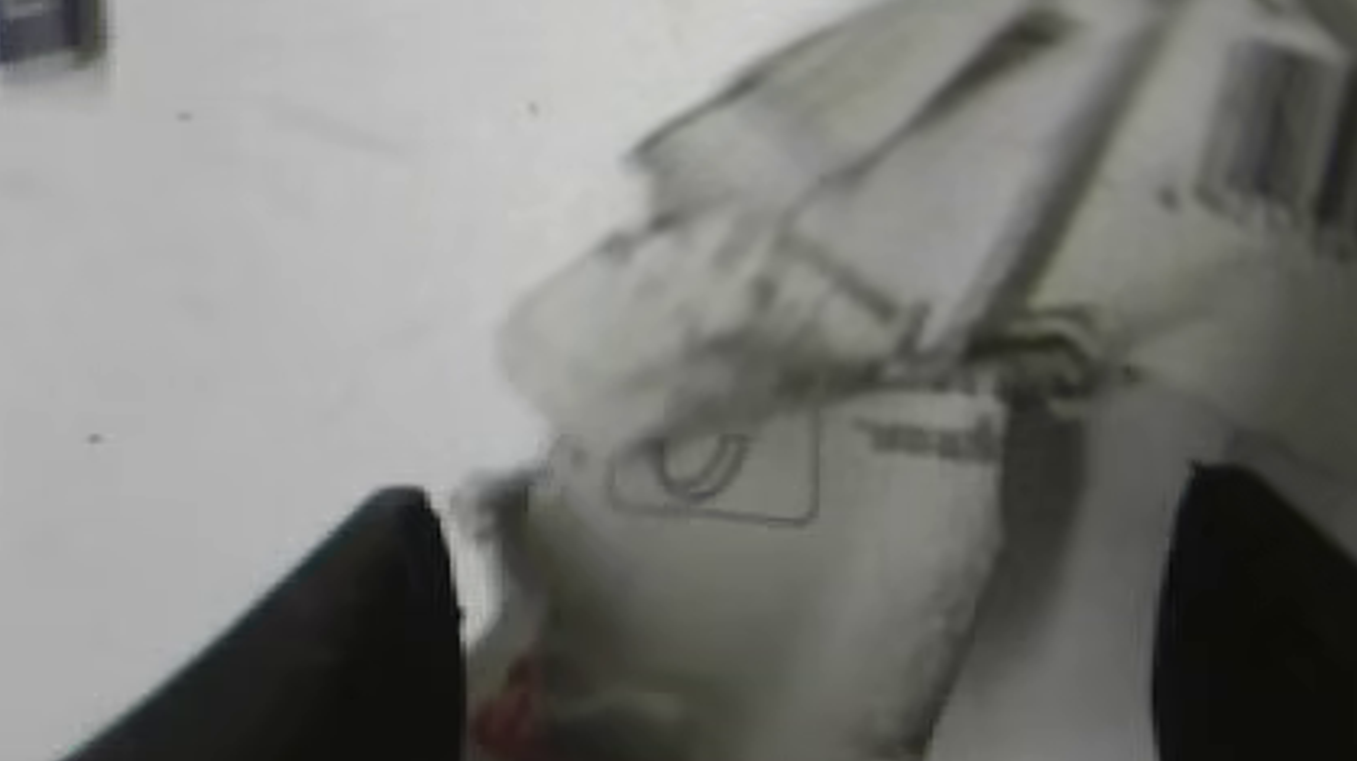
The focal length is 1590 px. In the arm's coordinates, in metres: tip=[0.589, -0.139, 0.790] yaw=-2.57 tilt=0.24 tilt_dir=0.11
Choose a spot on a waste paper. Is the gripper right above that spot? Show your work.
Waste paper: at (821, 429)
Going straight down, the gripper lands at: (830, 554)
Offset right in the picture ≈ -0.001 m
Offset up in the picture ≈ 0.011 m
Picture right, in the arm's axes = (cos(yaw), sin(yaw)) = (cos(-2.57), sin(-2.57)) = (-0.841, -0.541)
Picture up, in the arm's axes = (-sin(yaw), cos(yaw)) = (0.541, -0.841)
Move = offset right × picture right + offset up × picture up = -0.001 × (-0.841, -0.541) + 0.011 × (0.541, -0.841) = (0.007, -0.009) m
New position = tip + move = (0.589, -0.139) + (0.007, -0.009) = (0.596, -0.148) m
Length of the move = √(0.007² + (-0.009)²) = 0.011 m
Lined up (within 0.02 m)? 0.011 < 0.02, so yes
